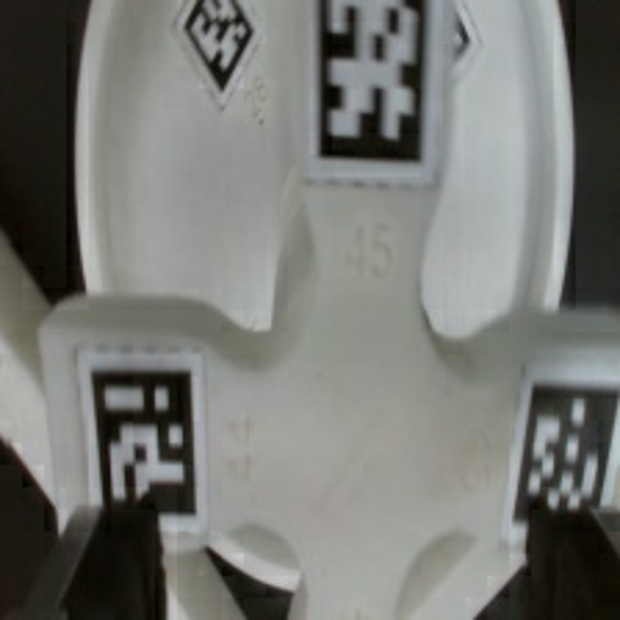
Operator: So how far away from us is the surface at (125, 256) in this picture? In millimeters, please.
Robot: 187
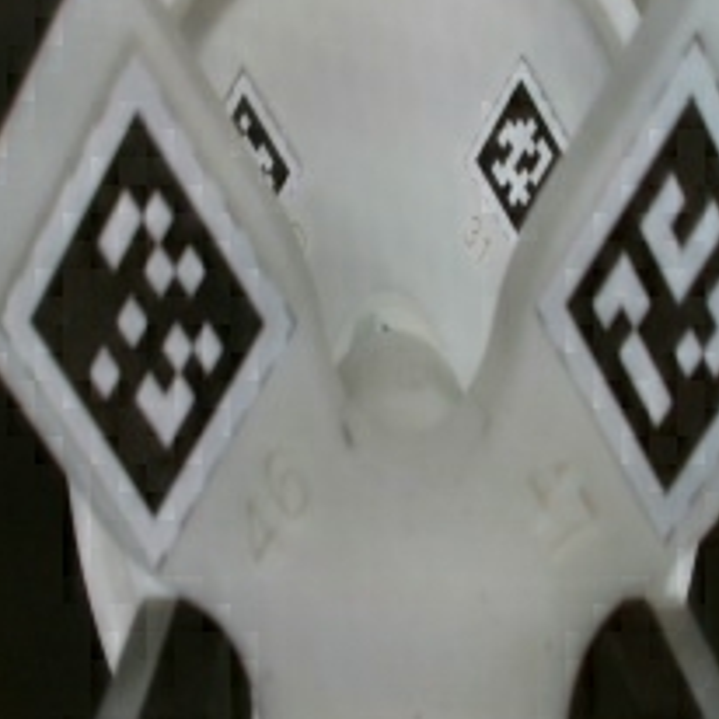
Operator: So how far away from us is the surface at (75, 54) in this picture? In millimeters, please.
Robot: 63
